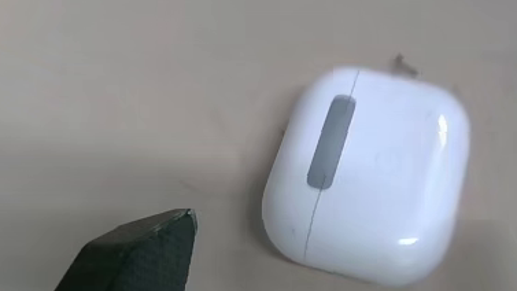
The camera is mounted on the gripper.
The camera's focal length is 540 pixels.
Prompt: Can you estimate how wide the white earbud case actually is?
Response: The white earbud case is roughly 1.7 in across.

